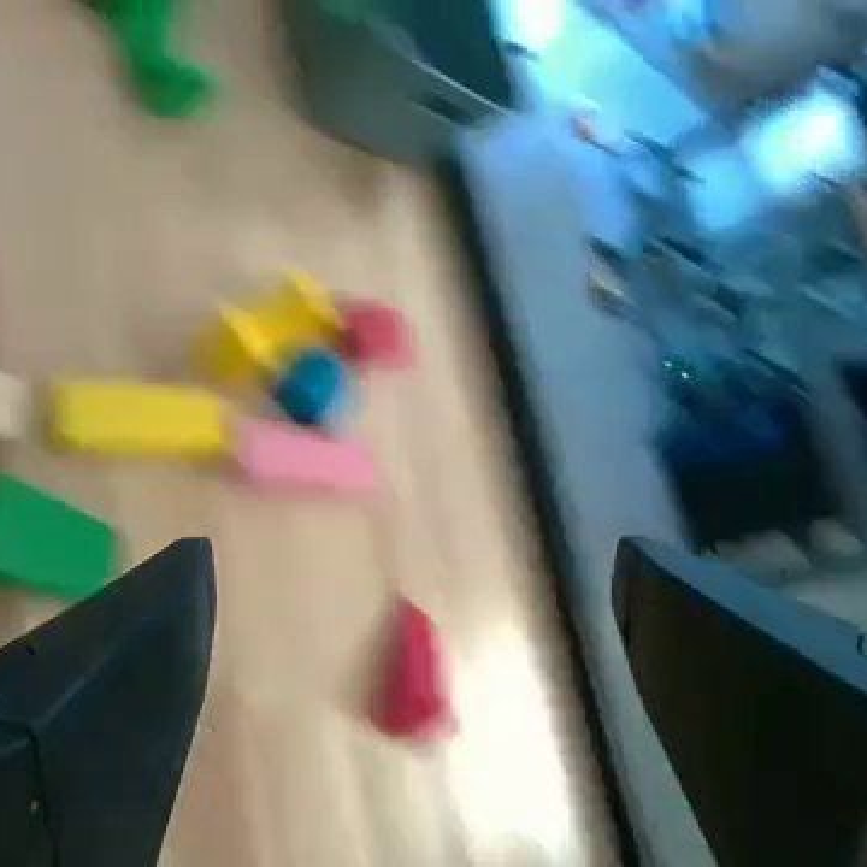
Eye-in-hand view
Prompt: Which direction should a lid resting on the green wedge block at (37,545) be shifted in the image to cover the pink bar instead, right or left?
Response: right

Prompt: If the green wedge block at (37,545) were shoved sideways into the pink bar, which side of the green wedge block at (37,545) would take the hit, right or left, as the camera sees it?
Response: right

